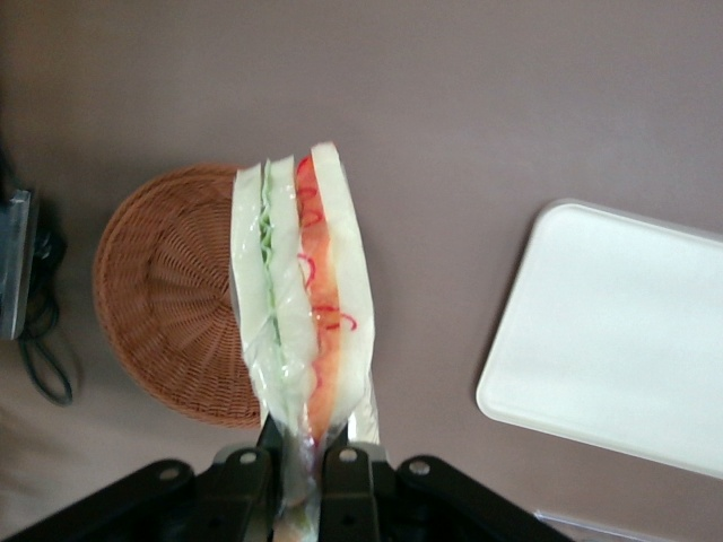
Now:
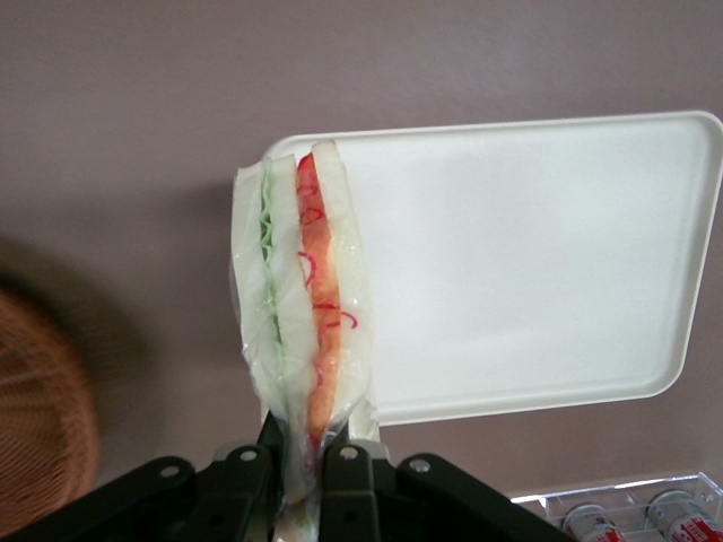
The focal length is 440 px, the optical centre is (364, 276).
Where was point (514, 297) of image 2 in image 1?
[674, 365]
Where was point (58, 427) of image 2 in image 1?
hidden
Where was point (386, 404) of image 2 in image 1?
[542, 413]
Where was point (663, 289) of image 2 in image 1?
out of view
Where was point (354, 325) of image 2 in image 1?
moved
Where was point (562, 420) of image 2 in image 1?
[670, 476]
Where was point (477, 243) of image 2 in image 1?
[663, 315]
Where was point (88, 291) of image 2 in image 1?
[372, 255]
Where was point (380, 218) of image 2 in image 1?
[601, 274]
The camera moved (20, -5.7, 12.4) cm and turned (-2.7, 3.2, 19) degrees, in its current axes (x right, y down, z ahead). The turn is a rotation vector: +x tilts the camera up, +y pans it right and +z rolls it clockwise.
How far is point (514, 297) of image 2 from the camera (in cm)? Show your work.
Same point in image 1: (674, 365)
Lens distortion: small
With the camera's turn undone = (674, 365) rotated by (2.7, -3.2, -19) degrees = (646, 244)
Shift in x = 646 - 514 = 132 px
Pixels from centre = 646 - 364 = 282 px
Depth = (focal length * move right - pixels from centre * move ahead) / shift = (440 * 20 - 282 * 12.4) / 132 = (8800 - 3496.8) / 132 = 5303.2 / 132 = 40.2 cm
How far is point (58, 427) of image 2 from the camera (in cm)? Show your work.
Same point in image 1: hidden, so can't triangulate
Depth by eye ≈ 36.3 cm
